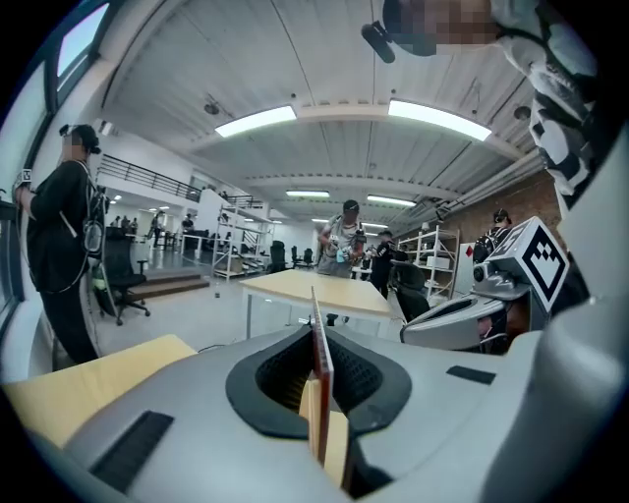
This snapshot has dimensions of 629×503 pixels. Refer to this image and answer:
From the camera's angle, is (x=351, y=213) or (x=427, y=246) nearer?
(x=351, y=213)

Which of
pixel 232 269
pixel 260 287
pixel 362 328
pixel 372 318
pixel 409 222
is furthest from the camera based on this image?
pixel 409 222

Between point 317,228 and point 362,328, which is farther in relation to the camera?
point 317,228

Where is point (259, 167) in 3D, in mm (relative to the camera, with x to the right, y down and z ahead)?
(-1254, -2110, 3121)

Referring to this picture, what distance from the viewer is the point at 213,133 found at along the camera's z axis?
1857 mm

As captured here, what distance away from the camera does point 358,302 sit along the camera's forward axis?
0.854 meters

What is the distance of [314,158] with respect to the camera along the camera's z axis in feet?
8.659

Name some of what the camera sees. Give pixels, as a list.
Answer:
- card stand (319, 338)

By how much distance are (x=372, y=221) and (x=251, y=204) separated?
4.756 metres

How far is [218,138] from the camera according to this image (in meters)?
1.867

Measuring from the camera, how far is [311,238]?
5.406m

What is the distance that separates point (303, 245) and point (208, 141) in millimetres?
4206

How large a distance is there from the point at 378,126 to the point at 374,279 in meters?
2.667

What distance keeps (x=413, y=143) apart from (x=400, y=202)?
1638 millimetres

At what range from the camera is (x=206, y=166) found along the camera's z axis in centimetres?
266.4

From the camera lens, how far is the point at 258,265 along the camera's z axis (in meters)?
4.581

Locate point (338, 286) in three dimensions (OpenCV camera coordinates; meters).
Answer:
(0.220, 0.260, 1.242)

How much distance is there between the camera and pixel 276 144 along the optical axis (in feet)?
7.492
